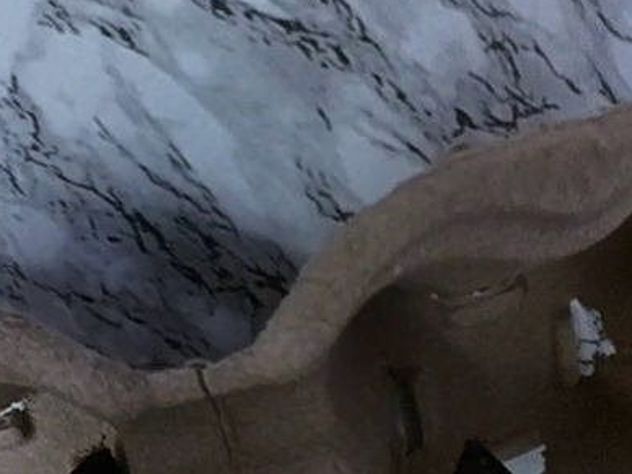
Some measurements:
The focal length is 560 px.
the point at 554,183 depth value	7.7 cm
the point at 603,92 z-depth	11.8 cm
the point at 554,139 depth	7.7 cm
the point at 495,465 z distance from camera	8.8 cm
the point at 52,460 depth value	10.6 cm
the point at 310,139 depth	10.8 cm
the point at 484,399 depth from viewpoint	11.7 cm
